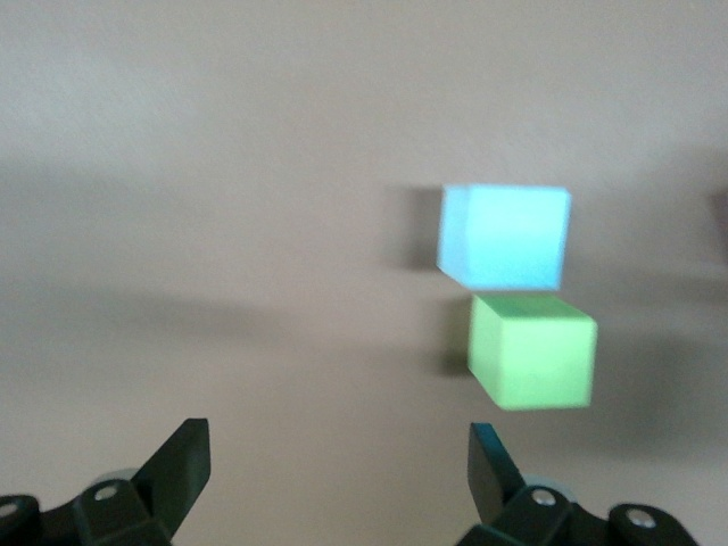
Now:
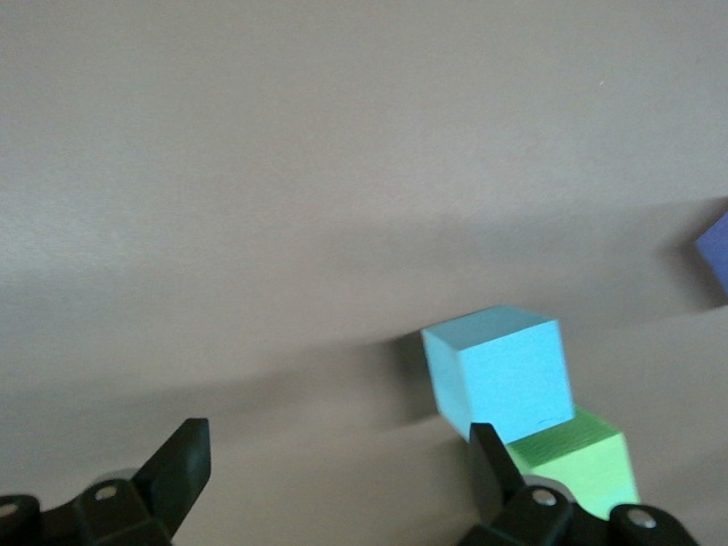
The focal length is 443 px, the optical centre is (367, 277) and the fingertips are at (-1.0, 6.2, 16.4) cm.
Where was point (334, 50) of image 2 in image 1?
out of view
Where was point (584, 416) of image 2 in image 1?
[566, 296]
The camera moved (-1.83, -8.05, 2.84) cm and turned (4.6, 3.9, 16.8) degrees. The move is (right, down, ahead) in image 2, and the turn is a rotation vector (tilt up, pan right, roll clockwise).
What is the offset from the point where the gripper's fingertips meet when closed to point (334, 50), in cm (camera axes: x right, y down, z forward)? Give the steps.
In image 1: out of view, so can't triangulate
Estimated depth: about 26.0 cm
Right of the camera: about -1.9 cm
Down from the camera: about -13.5 cm
From the fingertips = (right, down, depth) - fingertips = (-1.9, -13.5, 26.0) - (-1.0, 6.2, 16.4) = (-0.9, -19.7, 9.6) cm
Between the fingers? no
